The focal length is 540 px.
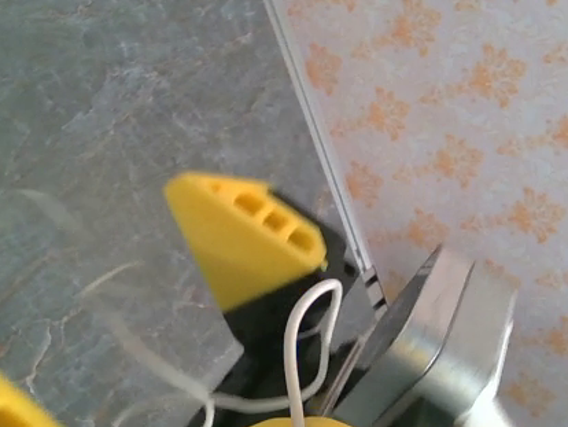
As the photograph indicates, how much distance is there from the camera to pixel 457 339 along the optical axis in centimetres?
11.5

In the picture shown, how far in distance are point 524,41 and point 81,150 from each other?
1.256ft

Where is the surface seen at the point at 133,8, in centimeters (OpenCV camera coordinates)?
(-11.6, -15.8, 42.7)

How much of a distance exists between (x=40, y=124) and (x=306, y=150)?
25.8 cm

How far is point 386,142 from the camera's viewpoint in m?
0.602

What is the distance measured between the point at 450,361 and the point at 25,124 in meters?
0.329

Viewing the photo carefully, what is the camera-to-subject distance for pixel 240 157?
480 mm

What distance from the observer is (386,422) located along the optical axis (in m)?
0.118

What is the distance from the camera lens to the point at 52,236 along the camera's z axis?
1.163ft

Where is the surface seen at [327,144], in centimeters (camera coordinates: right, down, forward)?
(5.1, -8.0, 63.8)

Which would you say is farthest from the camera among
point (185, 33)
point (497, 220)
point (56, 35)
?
point (497, 220)

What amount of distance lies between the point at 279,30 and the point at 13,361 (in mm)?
391

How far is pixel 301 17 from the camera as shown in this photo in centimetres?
61.8

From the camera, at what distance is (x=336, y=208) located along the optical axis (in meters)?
0.561

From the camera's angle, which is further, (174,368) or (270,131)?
(270,131)

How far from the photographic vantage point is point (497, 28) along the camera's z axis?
491mm

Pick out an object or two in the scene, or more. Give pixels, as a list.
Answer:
- thin white cable [309, 327]

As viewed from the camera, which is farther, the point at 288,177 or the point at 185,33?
the point at 288,177
